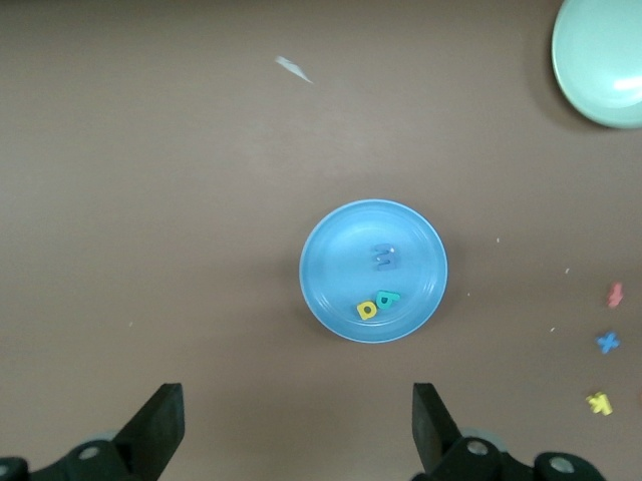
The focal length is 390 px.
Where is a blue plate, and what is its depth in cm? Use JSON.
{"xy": [373, 253], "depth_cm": 53.5}
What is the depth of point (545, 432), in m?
0.572
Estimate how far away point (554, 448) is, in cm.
57.5
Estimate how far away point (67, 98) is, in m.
0.522
